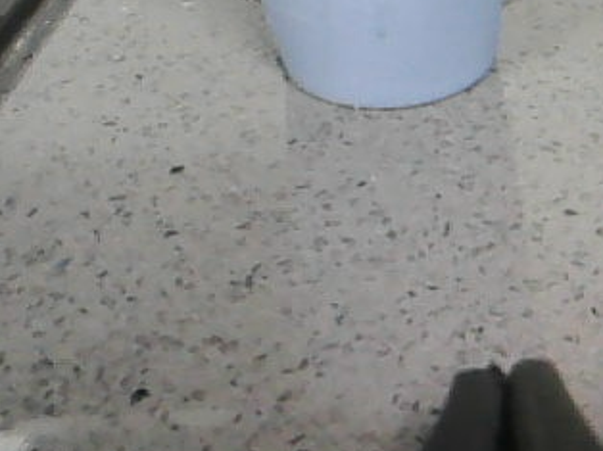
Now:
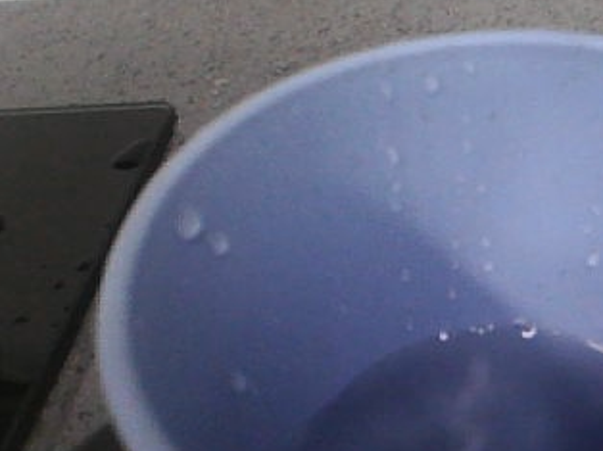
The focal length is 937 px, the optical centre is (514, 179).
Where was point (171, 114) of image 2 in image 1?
out of view
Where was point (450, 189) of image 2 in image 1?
out of view
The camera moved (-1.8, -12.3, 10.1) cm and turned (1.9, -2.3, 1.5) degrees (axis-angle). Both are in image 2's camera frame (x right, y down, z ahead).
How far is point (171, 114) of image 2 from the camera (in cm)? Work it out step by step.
Match in image 1: out of view, so can't triangulate
Depth ≈ 32.8 cm
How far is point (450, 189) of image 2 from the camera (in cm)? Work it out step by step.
Match in image 1: out of view, so can't triangulate
Depth ≈ 15.2 cm
